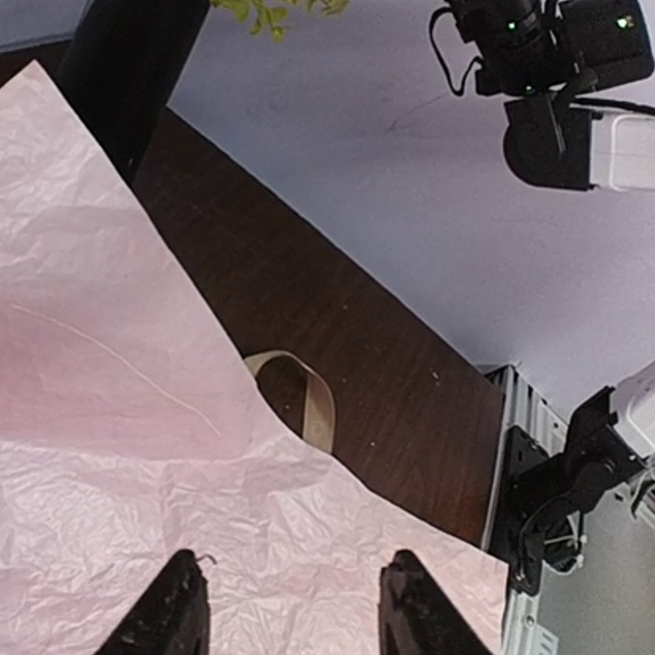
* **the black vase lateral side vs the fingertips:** left
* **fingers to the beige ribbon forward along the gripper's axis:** 11.6 inches
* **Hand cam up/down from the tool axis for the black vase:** up
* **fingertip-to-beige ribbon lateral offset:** right 0.8 inches
